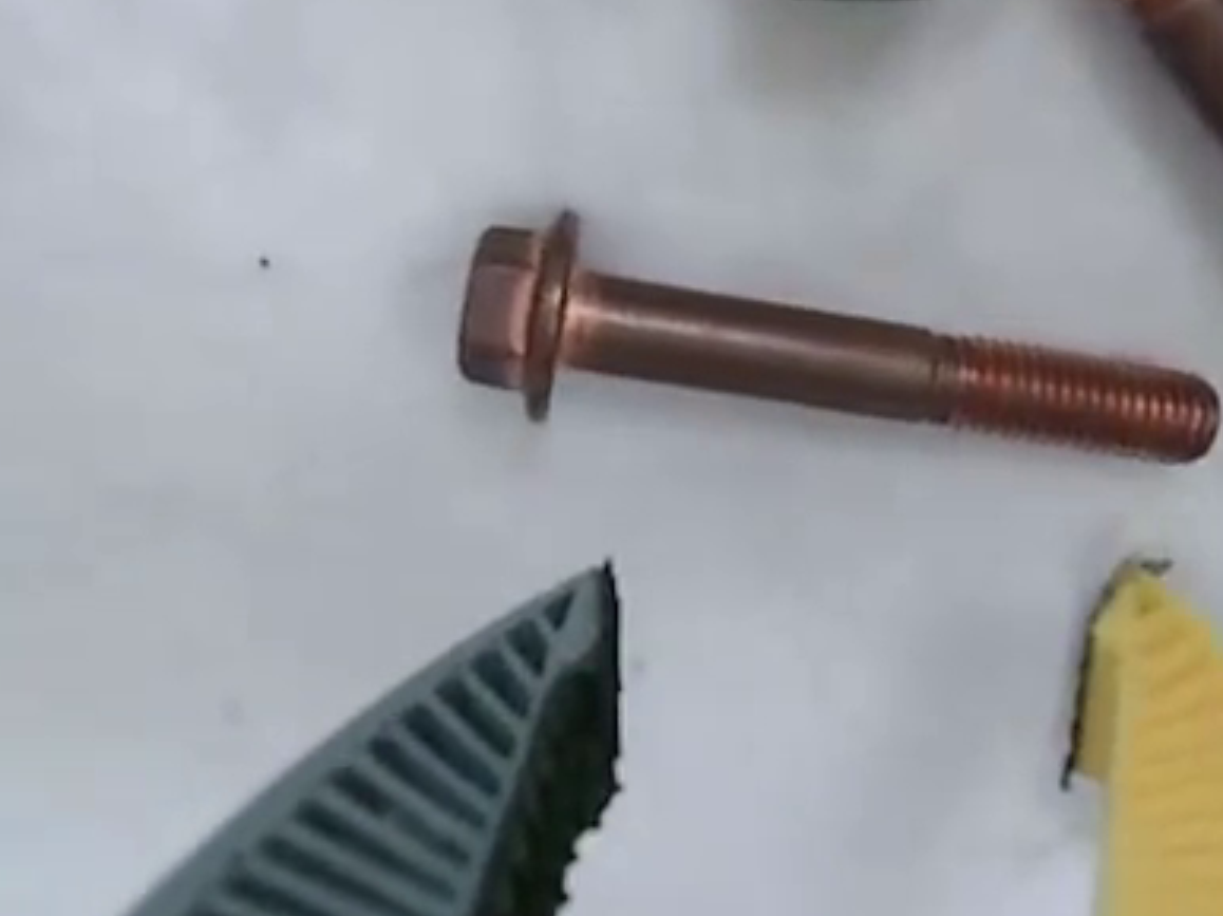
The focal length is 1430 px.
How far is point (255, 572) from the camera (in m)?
0.156
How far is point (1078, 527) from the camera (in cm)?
15.0
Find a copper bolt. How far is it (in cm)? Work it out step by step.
Position in the image: (831, 353)
Edge pixels: (464, 309), (1081, 352)
Apparent size = sqrt((1081 - 464)^2 + (352 - 309)^2) = 618 px
Real size ≈ 6.0 cm
Distance from the camera = focal length * real size / apparent size = 1430 * 6.0 / 618 = 13.9 cm
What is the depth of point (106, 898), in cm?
17.0
